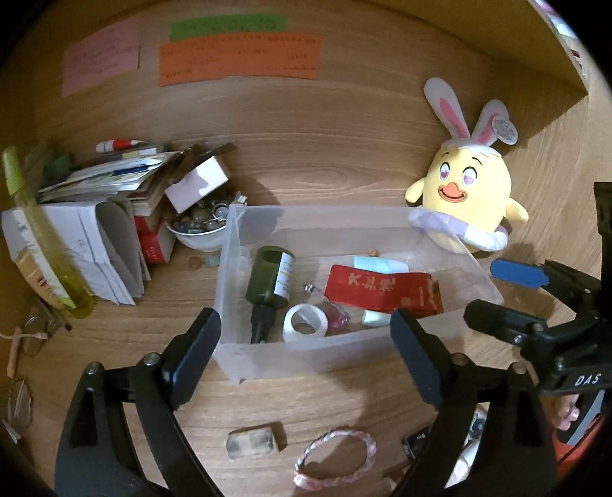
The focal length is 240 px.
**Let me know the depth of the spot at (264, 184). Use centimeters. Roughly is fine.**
Somewhere near 34 centimeters.

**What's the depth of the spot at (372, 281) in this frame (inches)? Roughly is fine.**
Maybe 10 inches.

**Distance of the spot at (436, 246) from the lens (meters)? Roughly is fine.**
0.28 meters.

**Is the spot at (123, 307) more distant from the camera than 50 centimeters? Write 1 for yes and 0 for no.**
0

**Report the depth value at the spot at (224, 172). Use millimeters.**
The spot at (224, 172) sits about 243 millimeters away.

